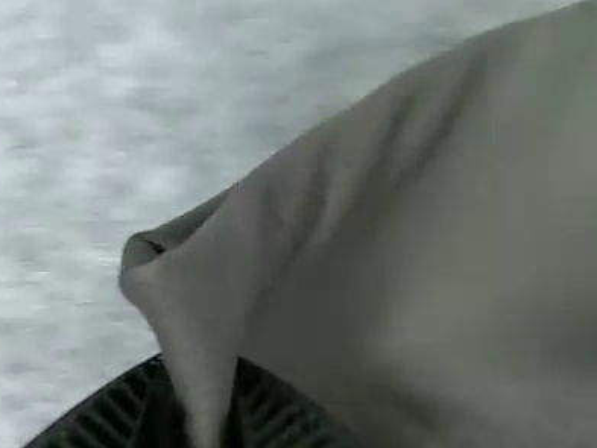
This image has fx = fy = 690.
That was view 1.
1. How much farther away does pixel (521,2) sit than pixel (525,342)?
1.7 in
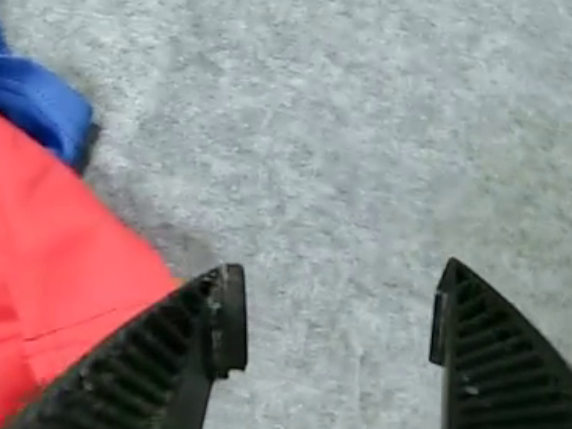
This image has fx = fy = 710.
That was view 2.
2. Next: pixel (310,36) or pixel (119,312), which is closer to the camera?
Pixel (119,312)
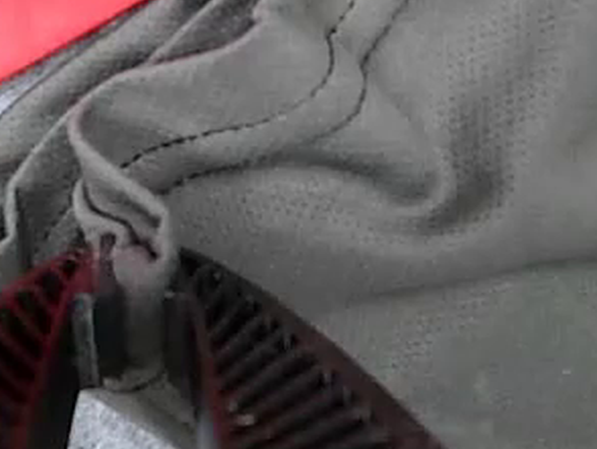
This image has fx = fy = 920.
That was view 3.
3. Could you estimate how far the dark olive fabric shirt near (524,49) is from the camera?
5.3 in
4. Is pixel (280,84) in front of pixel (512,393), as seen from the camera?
Yes
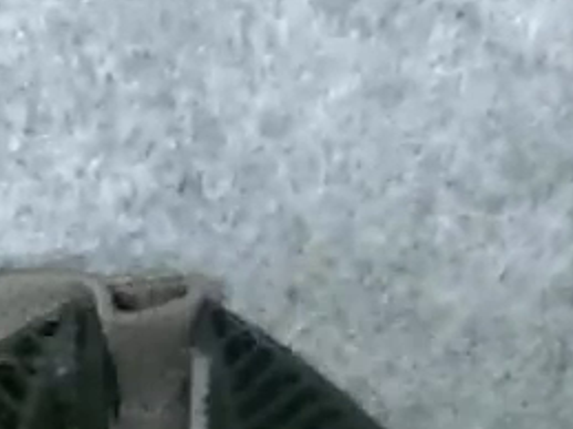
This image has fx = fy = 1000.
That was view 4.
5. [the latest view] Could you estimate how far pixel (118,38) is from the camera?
4.7 in
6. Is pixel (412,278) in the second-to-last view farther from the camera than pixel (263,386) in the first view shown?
Yes
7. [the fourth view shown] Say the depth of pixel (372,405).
5.2 in
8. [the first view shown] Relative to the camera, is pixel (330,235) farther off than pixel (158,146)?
No
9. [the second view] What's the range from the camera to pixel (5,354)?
10.2 in
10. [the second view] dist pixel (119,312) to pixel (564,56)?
8.6 in
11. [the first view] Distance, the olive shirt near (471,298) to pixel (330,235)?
1.4 in
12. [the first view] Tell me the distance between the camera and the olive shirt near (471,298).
6.5 in
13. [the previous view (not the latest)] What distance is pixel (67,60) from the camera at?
5.1 in
